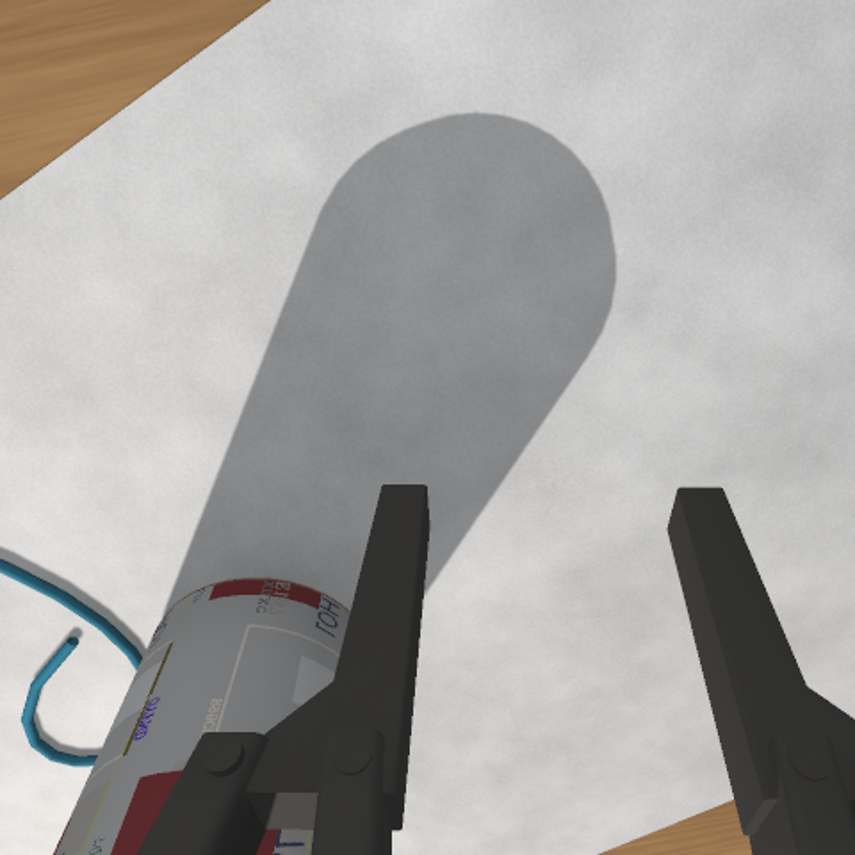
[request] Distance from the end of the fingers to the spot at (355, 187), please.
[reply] About 9.9 cm
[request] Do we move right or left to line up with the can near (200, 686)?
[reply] Left
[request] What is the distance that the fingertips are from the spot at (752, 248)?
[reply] About 10.9 cm
